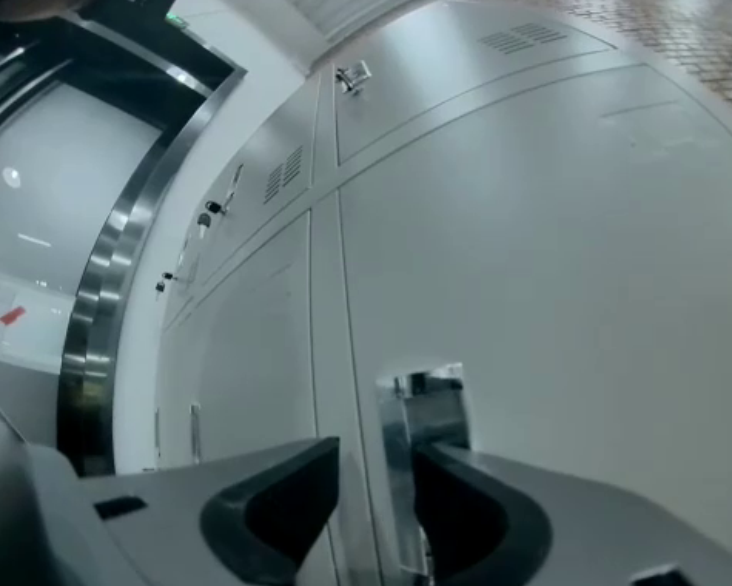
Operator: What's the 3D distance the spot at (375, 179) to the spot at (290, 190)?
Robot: Approx. 12 cm.
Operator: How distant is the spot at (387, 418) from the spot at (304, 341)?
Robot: Approx. 7 cm.
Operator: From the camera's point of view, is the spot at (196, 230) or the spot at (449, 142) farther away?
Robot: The spot at (196, 230).
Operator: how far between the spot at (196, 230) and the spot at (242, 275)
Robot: Approx. 43 cm.
